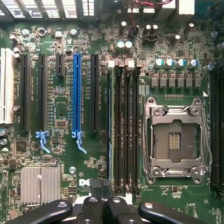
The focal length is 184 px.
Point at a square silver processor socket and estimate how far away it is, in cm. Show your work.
Position in the image: (174, 140)
Endpoints: (175, 106), (175, 177)
Apparent size = 177 − 106 = 71 px
Physical size ≈ 8.4 cm
Distance = focal length × physical size / apparent size = 184 × 8.4 / 71 = 21.8 cm
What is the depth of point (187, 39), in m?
0.223
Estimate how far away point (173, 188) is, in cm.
21.9
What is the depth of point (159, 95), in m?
0.222
